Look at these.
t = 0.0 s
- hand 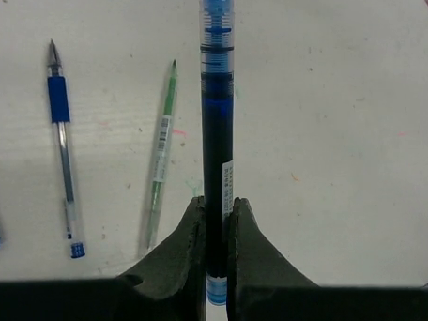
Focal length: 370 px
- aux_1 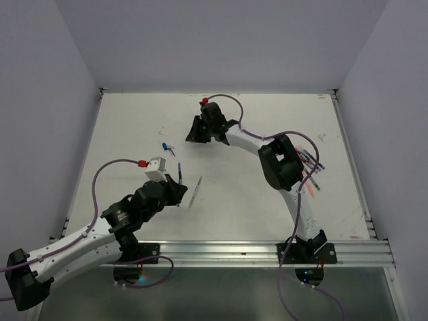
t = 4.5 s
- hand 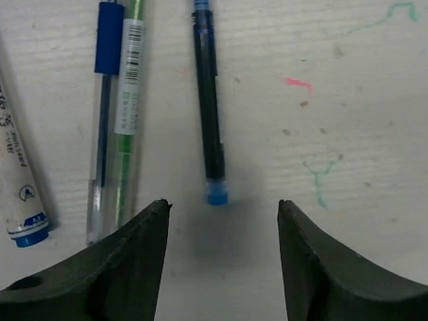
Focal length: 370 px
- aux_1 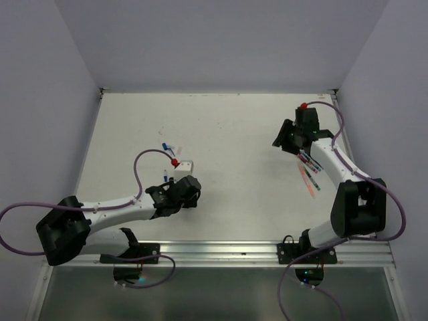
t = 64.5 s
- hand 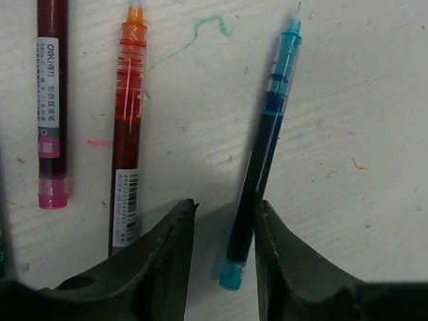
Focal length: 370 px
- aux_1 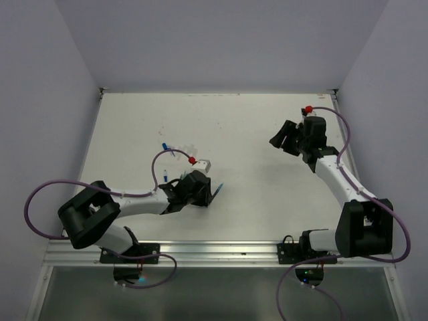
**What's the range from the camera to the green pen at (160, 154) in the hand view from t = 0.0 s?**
0.27 metres.

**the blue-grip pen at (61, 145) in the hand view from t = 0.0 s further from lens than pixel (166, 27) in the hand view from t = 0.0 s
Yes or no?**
No.

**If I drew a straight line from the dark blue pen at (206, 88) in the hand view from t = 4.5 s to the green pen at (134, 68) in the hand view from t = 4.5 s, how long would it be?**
0.03 metres.

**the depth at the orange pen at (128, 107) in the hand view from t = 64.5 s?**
0.13 metres.

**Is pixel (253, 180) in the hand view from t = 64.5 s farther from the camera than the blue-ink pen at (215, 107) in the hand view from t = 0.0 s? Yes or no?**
Yes.

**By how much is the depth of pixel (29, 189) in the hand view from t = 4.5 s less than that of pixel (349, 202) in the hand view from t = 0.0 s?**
0.19 metres.

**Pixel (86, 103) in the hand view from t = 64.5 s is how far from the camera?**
0.14 metres.

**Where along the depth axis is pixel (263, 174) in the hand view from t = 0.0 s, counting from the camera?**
0.31 metres.

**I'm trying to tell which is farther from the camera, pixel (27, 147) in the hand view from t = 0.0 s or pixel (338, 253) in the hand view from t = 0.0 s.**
Pixel (338, 253) in the hand view from t = 0.0 s.

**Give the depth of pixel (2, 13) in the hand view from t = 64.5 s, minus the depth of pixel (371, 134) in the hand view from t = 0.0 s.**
-0.25 metres.

